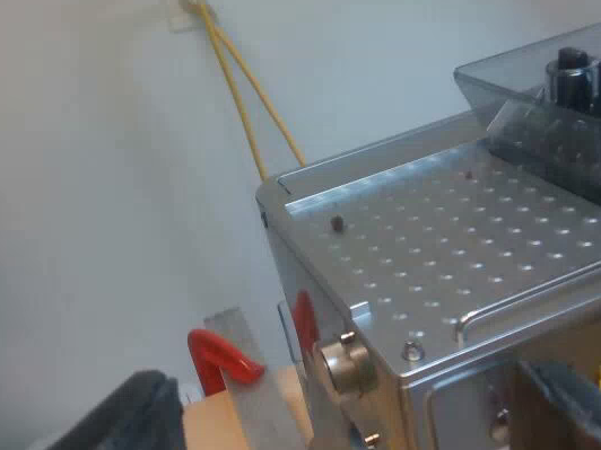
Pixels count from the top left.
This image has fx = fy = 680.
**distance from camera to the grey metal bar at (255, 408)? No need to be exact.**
Roughly 29 inches from the viewpoint.

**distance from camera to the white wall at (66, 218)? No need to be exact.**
Roughly 30 inches from the viewpoint.

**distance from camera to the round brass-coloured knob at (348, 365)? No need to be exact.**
Roughly 14 inches from the viewpoint.

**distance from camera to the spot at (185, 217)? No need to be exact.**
Roughly 31 inches from the viewpoint.

